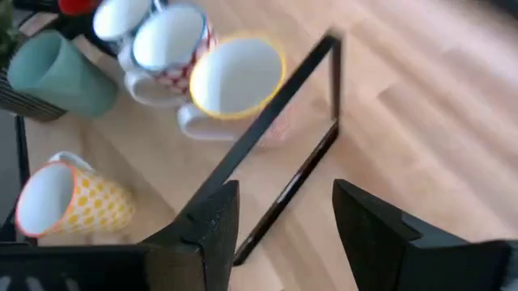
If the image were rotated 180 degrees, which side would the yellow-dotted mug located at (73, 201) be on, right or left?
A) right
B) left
A
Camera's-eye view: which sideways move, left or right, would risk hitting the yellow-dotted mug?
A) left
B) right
A
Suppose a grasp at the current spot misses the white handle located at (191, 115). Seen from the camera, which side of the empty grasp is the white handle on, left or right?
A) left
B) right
A
